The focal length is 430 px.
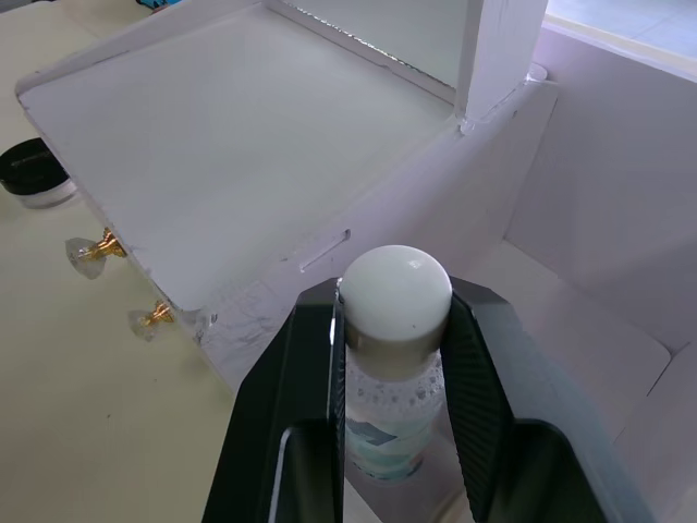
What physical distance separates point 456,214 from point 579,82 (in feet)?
0.242

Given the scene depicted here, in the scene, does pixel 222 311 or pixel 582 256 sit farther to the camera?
pixel 582 256

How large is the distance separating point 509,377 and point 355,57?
0.179 meters

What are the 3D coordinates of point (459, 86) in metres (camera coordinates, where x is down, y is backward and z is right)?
(-0.058, -0.143, 0.037)

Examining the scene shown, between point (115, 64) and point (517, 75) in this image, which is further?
point (115, 64)

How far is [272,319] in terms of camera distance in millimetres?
137

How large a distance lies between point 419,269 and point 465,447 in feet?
0.112

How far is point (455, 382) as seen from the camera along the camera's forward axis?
0.080 metres

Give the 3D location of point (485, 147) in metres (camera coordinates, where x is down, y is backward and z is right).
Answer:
(-0.044, -0.169, 0.054)

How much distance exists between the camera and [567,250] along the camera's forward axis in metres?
0.229

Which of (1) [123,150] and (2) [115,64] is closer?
(1) [123,150]

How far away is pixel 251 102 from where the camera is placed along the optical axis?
0.179 m

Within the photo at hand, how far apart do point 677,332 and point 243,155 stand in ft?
0.740

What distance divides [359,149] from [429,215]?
0.040m

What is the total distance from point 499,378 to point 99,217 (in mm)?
139

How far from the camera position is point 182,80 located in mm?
193

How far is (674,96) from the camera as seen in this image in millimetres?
157

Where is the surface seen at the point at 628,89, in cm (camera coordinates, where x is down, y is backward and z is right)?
(-6.6, -16.6, 11.0)

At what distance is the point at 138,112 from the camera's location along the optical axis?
17.7 centimetres

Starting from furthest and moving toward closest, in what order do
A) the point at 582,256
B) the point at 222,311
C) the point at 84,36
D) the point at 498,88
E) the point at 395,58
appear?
the point at 84,36, the point at 582,256, the point at 395,58, the point at 498,88, the point at 222,311

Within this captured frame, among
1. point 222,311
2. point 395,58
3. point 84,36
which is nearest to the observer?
point 222,311

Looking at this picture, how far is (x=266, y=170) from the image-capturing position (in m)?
0.151

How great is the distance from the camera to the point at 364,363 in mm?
94
